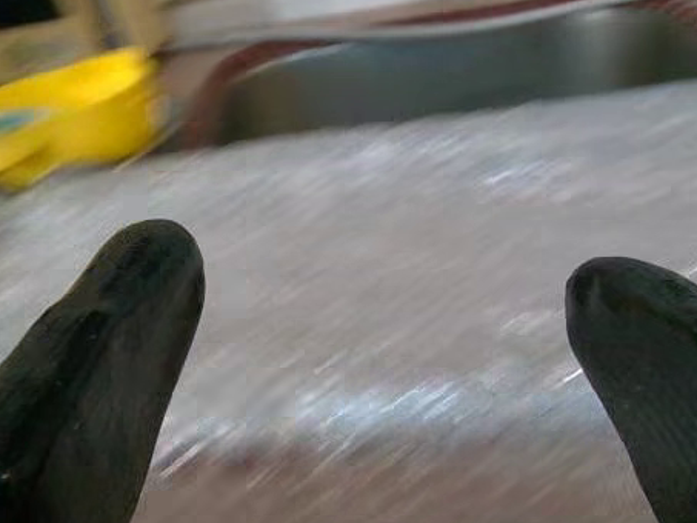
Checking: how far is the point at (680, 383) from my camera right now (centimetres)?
It's about 7.5 centimetres away.
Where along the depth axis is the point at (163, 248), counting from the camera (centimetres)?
Approximately 9.5 centimetres.
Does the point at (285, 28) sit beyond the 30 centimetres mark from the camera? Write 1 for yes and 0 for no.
1
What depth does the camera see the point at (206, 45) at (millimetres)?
625 millimetres, roughly.
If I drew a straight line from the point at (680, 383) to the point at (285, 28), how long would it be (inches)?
24.9 inches or so.
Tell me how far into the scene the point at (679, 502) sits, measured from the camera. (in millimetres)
Estimated at 76 millimetres.
